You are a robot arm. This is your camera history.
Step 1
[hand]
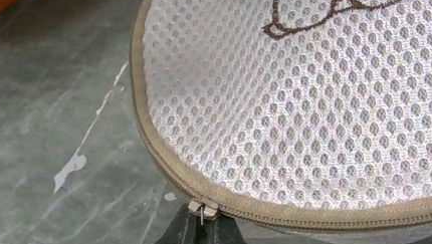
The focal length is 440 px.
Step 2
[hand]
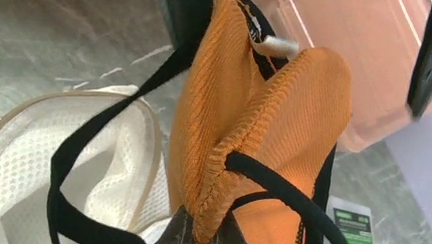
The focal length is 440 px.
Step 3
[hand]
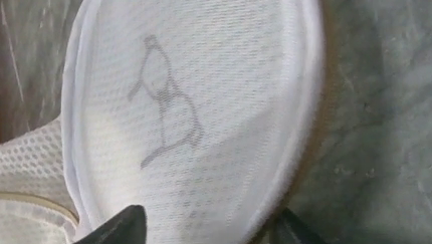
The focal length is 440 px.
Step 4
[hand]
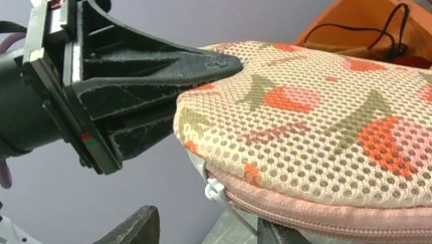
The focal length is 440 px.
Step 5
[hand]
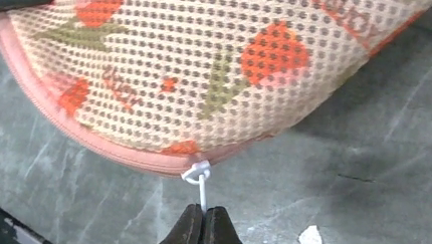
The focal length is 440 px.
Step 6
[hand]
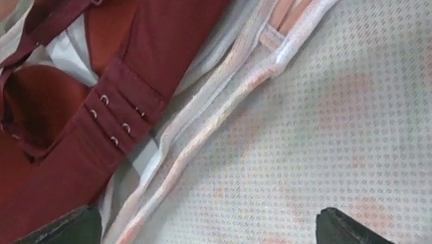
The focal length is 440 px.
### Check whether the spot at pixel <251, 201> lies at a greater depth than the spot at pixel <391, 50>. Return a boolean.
true

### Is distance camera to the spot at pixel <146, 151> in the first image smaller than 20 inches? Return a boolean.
true

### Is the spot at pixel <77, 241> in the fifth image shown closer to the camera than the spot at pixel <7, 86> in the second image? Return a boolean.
true

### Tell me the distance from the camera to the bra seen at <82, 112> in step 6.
about 9.2 inches

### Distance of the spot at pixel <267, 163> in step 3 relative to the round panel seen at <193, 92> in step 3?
about 1.7 inches

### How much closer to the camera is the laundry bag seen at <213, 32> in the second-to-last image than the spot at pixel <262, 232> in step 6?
3.0 inches

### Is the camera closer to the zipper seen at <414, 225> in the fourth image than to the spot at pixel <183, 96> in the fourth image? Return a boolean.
true

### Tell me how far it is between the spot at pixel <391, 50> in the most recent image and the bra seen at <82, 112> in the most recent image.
about 6.1 inches

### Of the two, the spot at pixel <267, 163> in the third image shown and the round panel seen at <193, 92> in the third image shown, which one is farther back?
the round panel seen at <193, 92> in the third image shown

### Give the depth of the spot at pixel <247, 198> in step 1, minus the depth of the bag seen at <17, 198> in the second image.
-4.6 inches

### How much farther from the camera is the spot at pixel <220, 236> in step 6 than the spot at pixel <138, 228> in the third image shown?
3.8 inches

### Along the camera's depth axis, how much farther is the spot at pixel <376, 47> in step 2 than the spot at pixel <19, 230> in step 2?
about 3.3 inches

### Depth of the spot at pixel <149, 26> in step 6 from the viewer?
about 8.1 inches

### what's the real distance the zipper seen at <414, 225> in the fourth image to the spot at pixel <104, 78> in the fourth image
about 5.8 inches

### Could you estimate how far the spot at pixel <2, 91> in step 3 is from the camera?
about 15.9 inches

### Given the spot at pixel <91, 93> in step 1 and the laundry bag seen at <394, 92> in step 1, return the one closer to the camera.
the laundry bag seen at <394, 92> in step 1

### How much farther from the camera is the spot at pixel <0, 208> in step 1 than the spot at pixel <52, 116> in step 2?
2.1 inches

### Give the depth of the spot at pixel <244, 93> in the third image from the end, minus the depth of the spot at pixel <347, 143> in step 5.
1.0 inches

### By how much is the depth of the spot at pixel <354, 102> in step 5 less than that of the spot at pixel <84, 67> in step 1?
7.2 inches

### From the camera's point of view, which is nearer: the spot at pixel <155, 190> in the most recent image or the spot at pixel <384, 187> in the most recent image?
the spot at pixel <384, 187> in the most recent image

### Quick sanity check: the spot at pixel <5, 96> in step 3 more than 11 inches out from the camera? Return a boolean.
true

